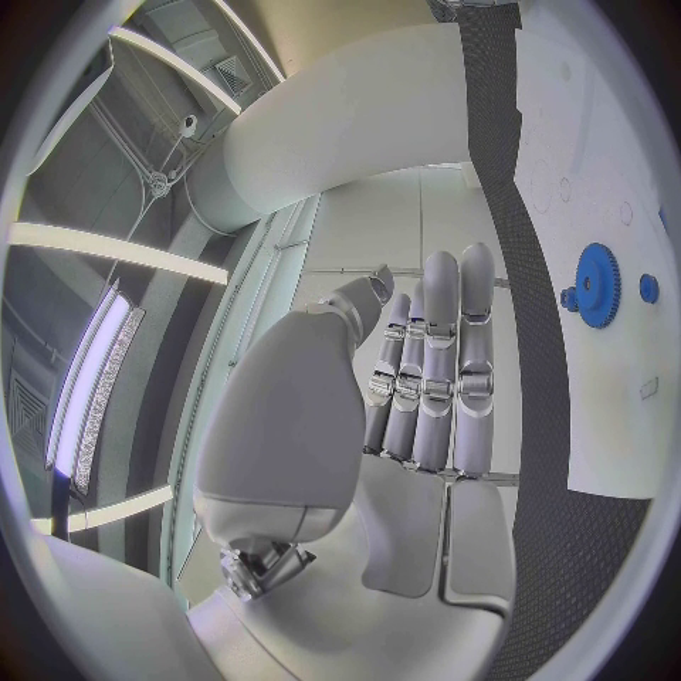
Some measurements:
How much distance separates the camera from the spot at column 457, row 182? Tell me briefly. Maybe 122cm.
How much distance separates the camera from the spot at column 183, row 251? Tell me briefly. Maybe 133cm.
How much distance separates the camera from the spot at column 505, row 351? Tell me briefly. Maybe 79cm.
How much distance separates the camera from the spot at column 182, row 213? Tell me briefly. Maybe 130cm.
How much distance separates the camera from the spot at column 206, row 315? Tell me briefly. Maybe 144cm.
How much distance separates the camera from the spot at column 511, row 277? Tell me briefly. Maybe 29cm.
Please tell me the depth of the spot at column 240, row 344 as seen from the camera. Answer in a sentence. It's 163cm away.
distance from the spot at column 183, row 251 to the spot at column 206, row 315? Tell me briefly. Somewhere around 54cm.
